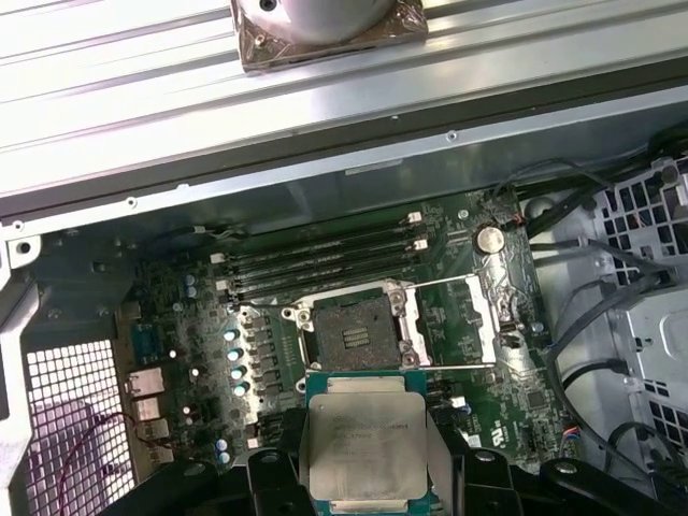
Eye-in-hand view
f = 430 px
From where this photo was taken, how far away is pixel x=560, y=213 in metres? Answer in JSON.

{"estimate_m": 0.330}

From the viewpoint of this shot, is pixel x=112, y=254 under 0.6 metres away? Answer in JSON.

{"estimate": true}

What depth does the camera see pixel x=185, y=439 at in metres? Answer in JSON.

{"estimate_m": 0.310}

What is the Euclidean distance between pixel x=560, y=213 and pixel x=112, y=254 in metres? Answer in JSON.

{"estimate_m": 0.320}

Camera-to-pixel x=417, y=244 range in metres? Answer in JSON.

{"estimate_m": 0.307}

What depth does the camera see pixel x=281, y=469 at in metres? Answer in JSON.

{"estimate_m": 0.104}

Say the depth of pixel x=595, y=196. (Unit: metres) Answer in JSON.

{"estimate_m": 0.332}

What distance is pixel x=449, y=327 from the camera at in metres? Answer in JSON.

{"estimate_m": 0.319}

